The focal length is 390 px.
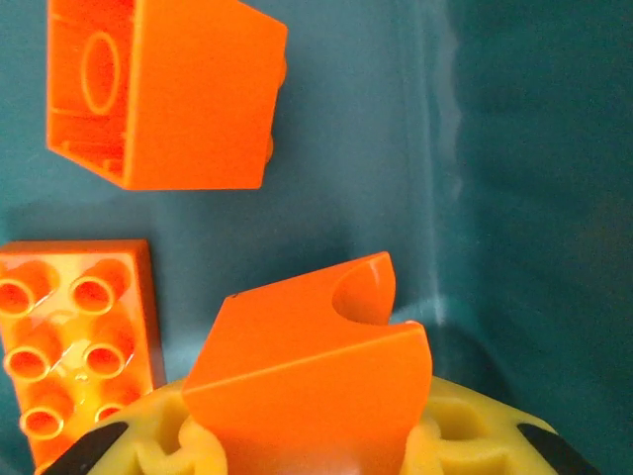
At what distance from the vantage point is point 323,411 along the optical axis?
63 mm

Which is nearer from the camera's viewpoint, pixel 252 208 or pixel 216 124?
pixel 216 124

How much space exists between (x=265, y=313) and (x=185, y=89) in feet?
0.140

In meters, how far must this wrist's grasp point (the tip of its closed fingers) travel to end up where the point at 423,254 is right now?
0.041

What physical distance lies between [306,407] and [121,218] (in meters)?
0.061

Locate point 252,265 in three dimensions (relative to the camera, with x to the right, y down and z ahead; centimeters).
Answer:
(-1.7, 0.8, 9.7)

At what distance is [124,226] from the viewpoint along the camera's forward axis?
91mm

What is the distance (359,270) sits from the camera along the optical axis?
8.2 cm

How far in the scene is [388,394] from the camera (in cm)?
6.2

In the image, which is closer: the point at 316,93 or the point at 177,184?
the point at 177,184

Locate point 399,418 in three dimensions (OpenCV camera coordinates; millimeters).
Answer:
(13, 31, 65)

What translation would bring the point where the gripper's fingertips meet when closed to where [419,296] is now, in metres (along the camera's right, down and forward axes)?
(0.026, -0.018, 0.011)

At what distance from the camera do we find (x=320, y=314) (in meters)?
0.070

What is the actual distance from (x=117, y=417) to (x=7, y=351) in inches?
1.66

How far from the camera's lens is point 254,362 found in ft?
0.204

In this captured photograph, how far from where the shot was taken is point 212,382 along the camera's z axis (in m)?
0.060

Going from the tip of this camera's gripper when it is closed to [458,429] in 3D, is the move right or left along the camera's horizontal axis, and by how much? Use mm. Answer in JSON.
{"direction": "right", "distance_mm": 25}

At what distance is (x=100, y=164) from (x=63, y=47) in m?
0.025

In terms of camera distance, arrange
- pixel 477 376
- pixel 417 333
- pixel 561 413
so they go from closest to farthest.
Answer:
pixel 417 333
pixel 561 413
pixel 477 376

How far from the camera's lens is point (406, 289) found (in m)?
0.104

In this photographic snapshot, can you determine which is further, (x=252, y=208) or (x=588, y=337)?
(x=252, y=208)

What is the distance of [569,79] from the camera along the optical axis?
0.065 metres

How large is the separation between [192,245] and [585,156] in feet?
0.273

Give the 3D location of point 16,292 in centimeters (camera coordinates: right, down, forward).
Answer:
(-6.6, 1.3, 8.4)

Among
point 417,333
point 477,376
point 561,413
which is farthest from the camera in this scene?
point 477,376

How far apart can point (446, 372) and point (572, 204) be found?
0.063 metres
